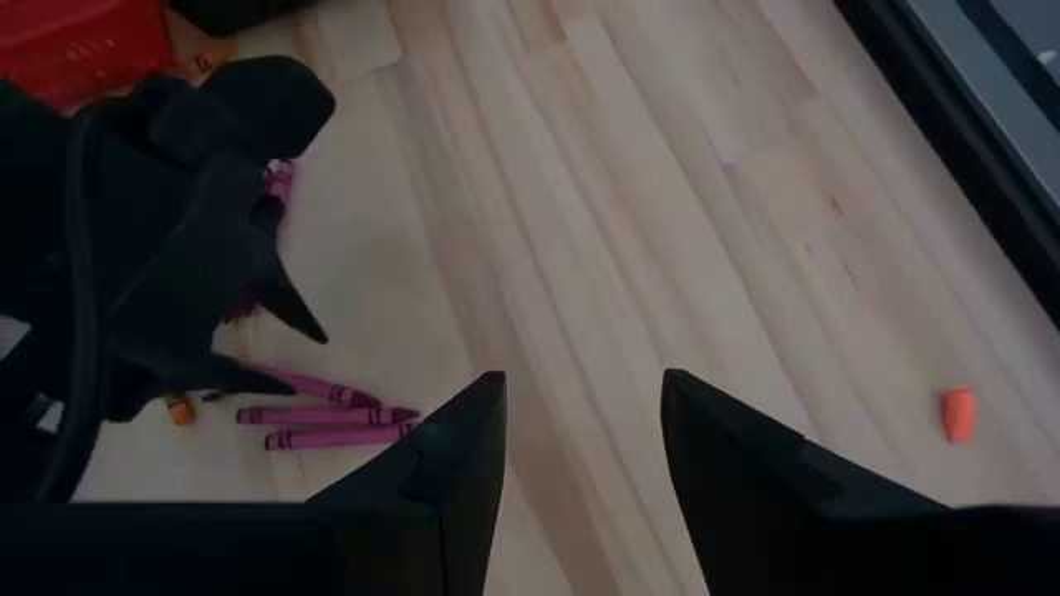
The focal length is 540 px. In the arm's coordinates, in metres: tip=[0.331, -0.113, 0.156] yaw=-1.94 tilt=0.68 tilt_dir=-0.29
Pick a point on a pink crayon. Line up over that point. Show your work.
Pink crayon: at (340, 394)
Spot straight below the gripper: (577, 441)
Gap right in the image ≈ -0.118 m
Gap up in the image ≈ 0.022 m
Image right, in the arm's axes = (cos(yaw), sin(yaw)) = (cos(-1.94), sin(-1.94)) = (-0.361, -0.933)
Image up, in the arm's axes = (-sin(yaw), cos(yaw)) = (0.933, -0.361)
Move = gap right · image right + gap up · image up = -0.118 · (-0.361, -0.933) + 0.022 · (0.933, -0.361) = (0.063, 0.102) m
Target = tip + move = (0.331, -0.113) + (0.063, 0.102) = (0.394, -0.011) m
Distance to move = √(0.063² + 0.102²) = 0.120 m
Lined up already (within 0.02 m)? 0.120 ≥ 0.02, so no
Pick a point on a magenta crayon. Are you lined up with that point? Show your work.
Magenta crayon: at (289, 439)
Spot straight below the gripper: (577, 441)
Gap right in the image ≈ -0.142 m
Gap up in the image ≈ 0.001 m
Image right, in the arm's axes = (cos(yaw), sin(yaw)) = (cos(-1.94), sin(-1.94)) = (-0.361, -0.933)
Image up, in the arm's axes = (-sin(yaw), cos(yaw)) = (0.933, -0.361)
Move = gap right · image right + gap up · image up = -0.142 · (-0.361, -0.933) + 0.001 · (0.933, -0.361) = (0.052, 0.132) m
Target = tip + move = (0.331, -0.113) + (0.052, 0.132) = (0.383, 0.019) m
Distance to move = √(0.052² + 0.132²) = 0.142 m
Lined up (within 0.02 m)? 0.142 ≥ 0.02, so no
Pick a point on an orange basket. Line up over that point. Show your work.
Orange basket: at (83, 47)
Spot straight below the gripper: (577, 441)
Gap right in the image ≈ -0.268 m
Gap up in the image ≈ 0.208 m
Image right, in the arm's axes = (cos(yaw), sin(yaw)) = (cos(-1.94), sin(-1.94)) = (-0.361, -0.933)
Image up, in the arm's axes = (-sin(yaw), cos(yaw)) = (0.933, -0.361)
Move = gap right · image right + gap up · image up = -0.268 · (-0.361, -0.933) + 0.208 · (0.933, -0.361) = (0.291, 0.175) m
Target = tip + move = (0.331, -0.113) + (0.291, 0.175) = (0.622, 0.062) m
Distance to move = √(0.291² + 0.175²) = 0.340 m
Lined up already (within 0.02 m)? 0.340 ≥ 0.02, so no
